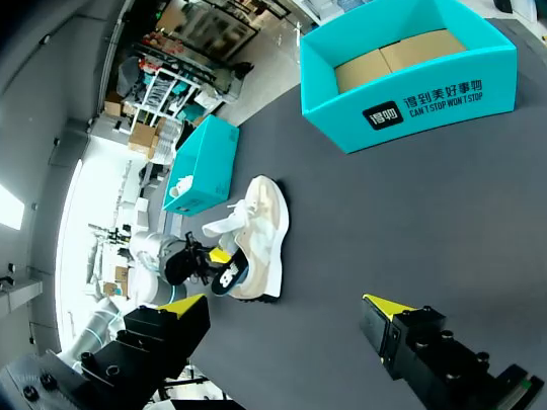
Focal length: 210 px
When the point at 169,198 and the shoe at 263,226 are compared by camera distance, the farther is the point at 169,198.
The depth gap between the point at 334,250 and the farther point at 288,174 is 147 mm.
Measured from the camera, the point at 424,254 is 247 mm away.
